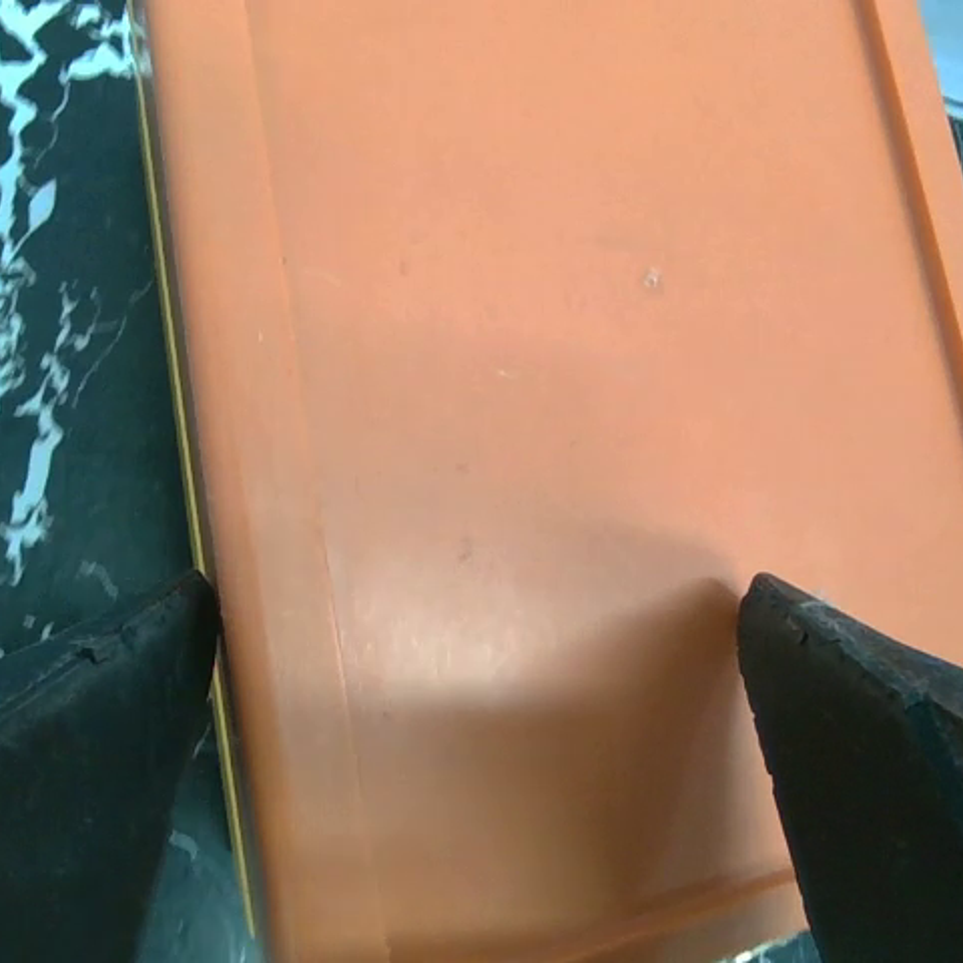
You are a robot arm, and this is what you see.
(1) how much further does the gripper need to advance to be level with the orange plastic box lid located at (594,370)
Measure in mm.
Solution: I'd say 27 millimeters.
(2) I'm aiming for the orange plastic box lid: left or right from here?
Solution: Confirmed: right.
